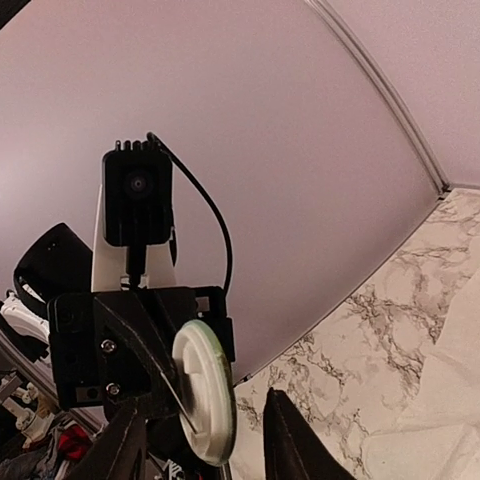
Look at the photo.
Prompt: What's the distance between the gripper's fingertips and the thin pin @ (163,377) in centimetres? Return JSON.
Response: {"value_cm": 1.9}

